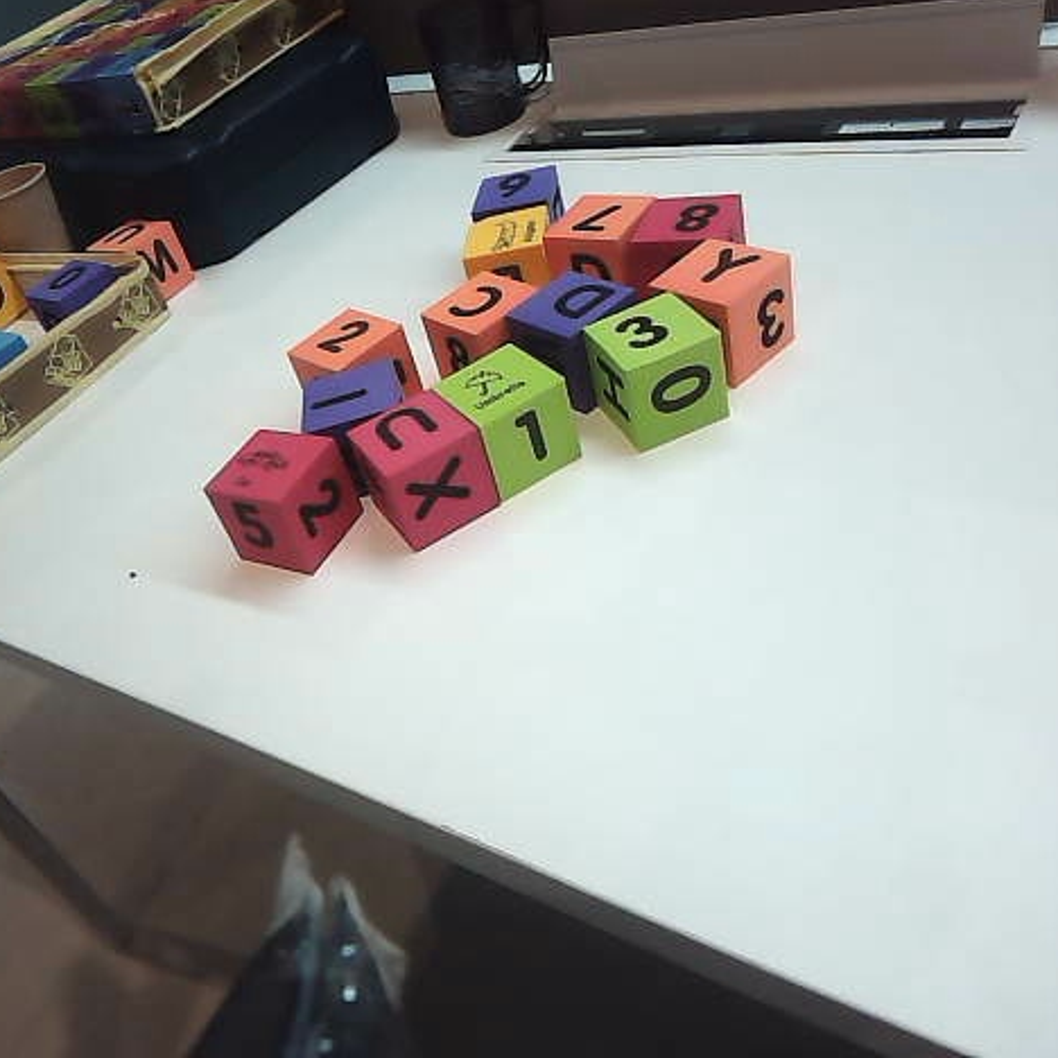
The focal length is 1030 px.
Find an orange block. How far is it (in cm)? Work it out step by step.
Position in the image: (733, 283)
Opposite edges: (699, 246), (782, 350)
Size in the image = sqrt((782 - 699)^2 + (350 - 246)^2) = 133 px
Physical size: about 7.0 cm
Distance from the camera = focal length * physical size / size in the image = 1030 * 7.0 / 133 = 54.2 cm
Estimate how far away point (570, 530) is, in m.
0.488
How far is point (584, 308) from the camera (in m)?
0.538
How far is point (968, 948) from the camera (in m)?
0.303
